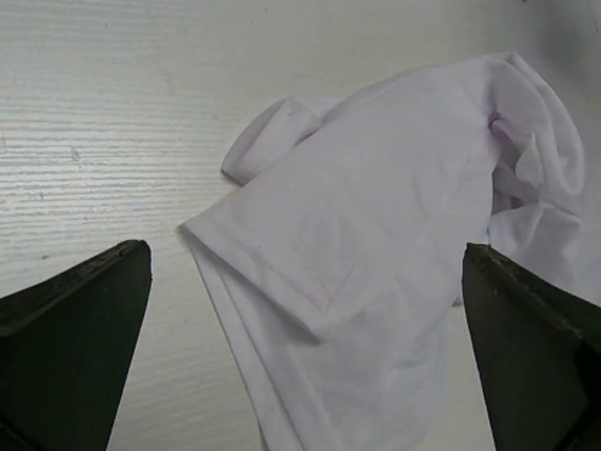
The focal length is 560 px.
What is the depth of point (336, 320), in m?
0.300
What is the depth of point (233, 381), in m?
0.299
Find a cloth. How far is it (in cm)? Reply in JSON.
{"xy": [329, 261], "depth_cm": 30.7}
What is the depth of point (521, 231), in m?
0.371
